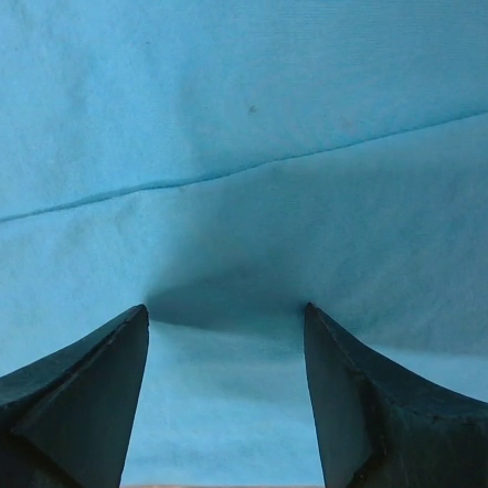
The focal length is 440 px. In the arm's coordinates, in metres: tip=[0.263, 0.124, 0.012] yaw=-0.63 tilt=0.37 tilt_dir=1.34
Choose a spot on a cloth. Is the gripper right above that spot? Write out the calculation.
Cloth: at (224, 166)
Spot straight below the gripper: (224, 316)
Offset right in the image ≈ 0.001 m
Offset up in the image ≈ 0.051 m
Image right, in the arm's axes = (cos(yaw), sin(yaw)) = (cos(-0.63), sin(-0.63)) = (0.808, -0.589)
Image up, in the arm's axes = (-sin(yaw), cos(yaw)) = (0.589, 0.808)
Move = offset right × image right + offset up × image up = 0.001 × (0.808, -0.589) + 0.051 × (0.589, 0.808) = (0.031, 0.041) m
Goal = tip + move = (0.263, 0.124) + (0.031, 0.041) = (0.294, 0.165) m
Length of the move = √(0.031² + 0.041²) = 0.051 m
Lined up (within 0.02 m)? 0.051 ≥ 0.02, so no
